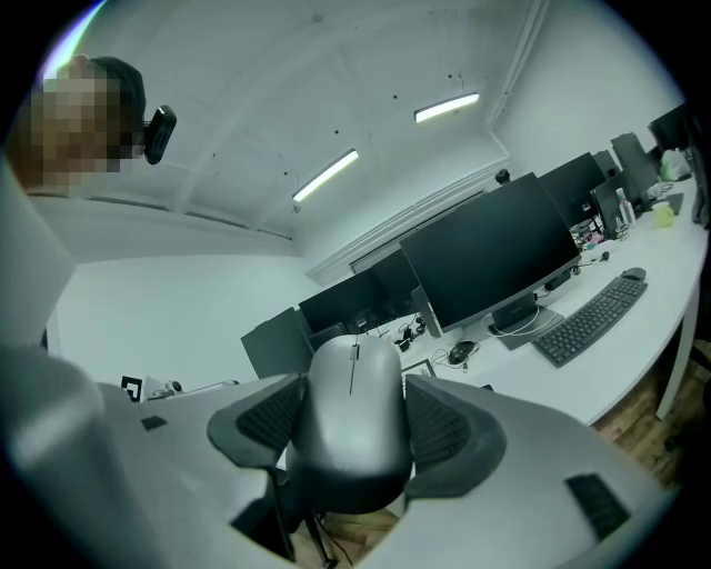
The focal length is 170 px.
How far is the spot at (352, 387) from me, looking through this camera? Answer in metres.
roughly 0.08 metres
What's the depth of the grey mouse near (354, 417) in this frame? Answer in metres.
roughly 0.07 metres
Distance of the spot at (352, 387) relative to the spot at (414, 223)? Answer in metres.
roughly 3.90 metres
For the log: distance between the spot at (374, 235) and the grey mouse near (354, 417)? Answer in metres.
roughly 3.56 metres
